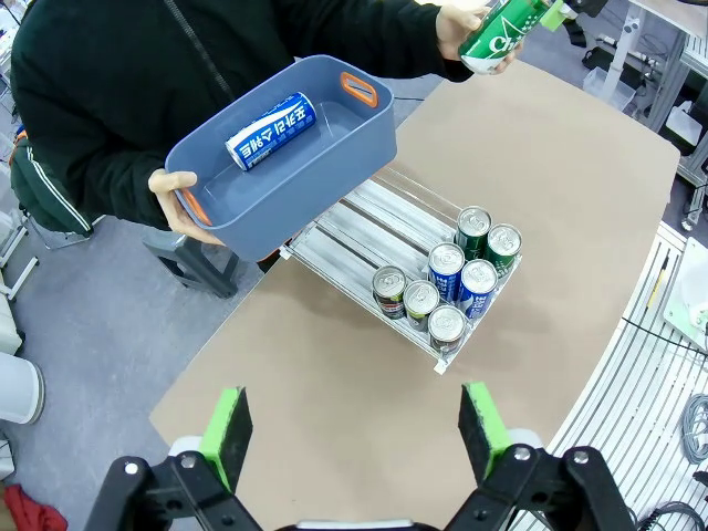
To grasp the slim blue drink can at pixel column 480, row 279, the gripper must open about 4.5 centimeters.
Measured point to point, the slim blue drink can at pixel column 480, row 279 and the blue plastic tub at pixel column 254, row 209 are 31.5 centimeters apart.
